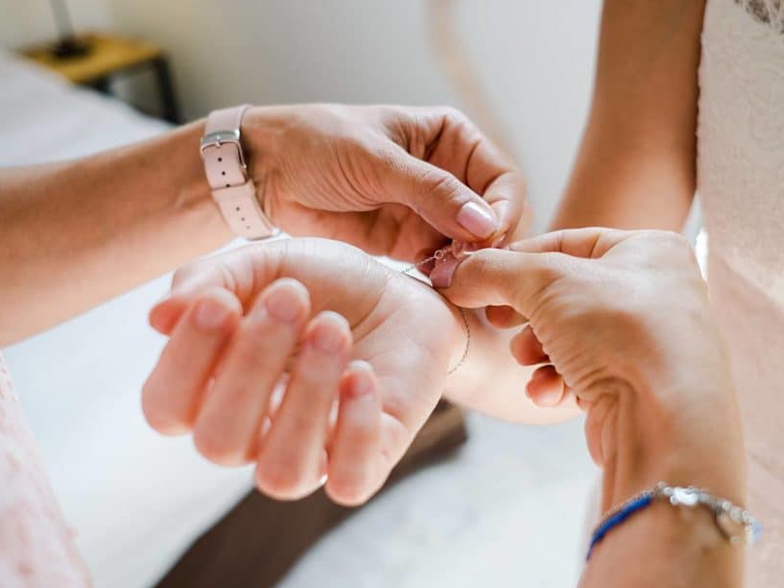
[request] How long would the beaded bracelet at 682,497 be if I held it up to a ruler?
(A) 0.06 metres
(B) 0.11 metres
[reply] A
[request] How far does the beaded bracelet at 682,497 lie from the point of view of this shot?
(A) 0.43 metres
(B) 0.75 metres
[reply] A
